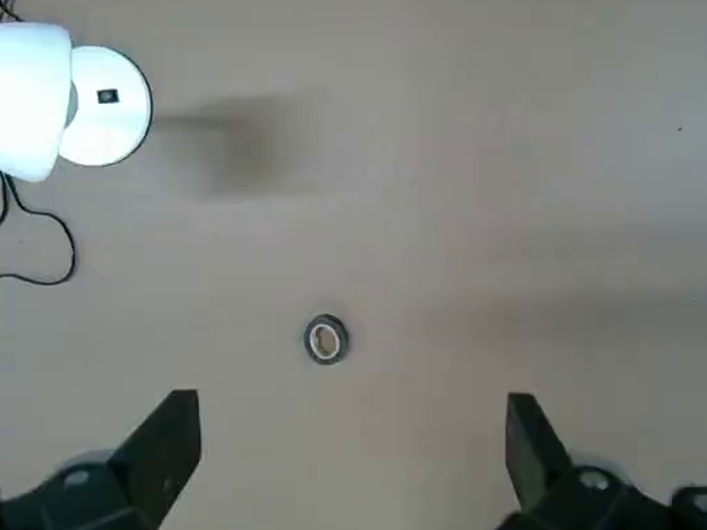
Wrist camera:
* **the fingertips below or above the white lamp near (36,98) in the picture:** Below
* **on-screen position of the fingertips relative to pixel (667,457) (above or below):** Above
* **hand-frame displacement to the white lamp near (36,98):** Left by 0.22 meters, up by 0.11 meters and forward by 0.19 meters
